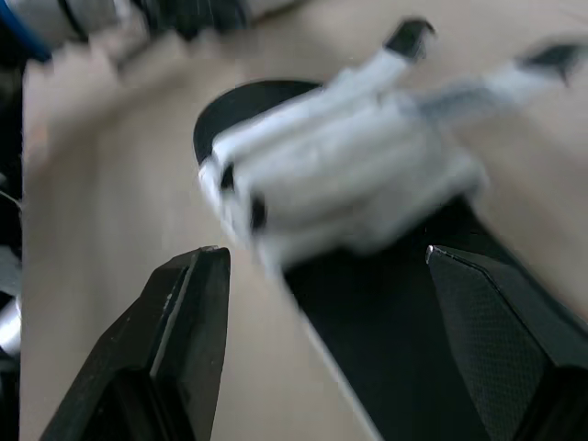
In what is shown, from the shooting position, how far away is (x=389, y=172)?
15.5 centimetres

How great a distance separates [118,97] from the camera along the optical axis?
31.0 centimetres

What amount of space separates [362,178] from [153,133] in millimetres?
185

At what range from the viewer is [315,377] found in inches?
5.61

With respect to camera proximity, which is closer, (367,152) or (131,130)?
(367,152)

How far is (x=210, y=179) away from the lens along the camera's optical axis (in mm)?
165

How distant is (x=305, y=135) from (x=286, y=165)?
20 millimetres

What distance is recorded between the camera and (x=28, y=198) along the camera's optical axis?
0.895ft

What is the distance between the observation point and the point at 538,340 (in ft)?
0.19

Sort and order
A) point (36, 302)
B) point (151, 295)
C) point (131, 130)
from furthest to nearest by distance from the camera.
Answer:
1. point (131, 130)
2. point (36, 302)
3. point (151, 295)

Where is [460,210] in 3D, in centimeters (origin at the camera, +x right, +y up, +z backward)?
(7.6, 0.4, -16.4)

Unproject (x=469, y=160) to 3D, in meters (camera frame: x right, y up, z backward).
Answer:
(0.081, 0.027, -0.165)

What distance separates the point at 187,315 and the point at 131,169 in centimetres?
22.0

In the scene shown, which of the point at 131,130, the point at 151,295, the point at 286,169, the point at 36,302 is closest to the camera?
the point at 151,295

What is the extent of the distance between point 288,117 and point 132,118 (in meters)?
0.18

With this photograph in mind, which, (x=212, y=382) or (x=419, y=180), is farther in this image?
(x=419, y=180)

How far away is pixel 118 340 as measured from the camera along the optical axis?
0.197ft

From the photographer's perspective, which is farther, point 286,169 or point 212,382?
point 286,169

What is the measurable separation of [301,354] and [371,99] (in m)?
0.12

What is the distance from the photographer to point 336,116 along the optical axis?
163mm

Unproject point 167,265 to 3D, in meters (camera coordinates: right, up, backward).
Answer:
(-0.028, -0.010, -0.080)

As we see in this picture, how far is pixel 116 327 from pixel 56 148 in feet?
0.98

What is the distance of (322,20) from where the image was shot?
295 millimetres
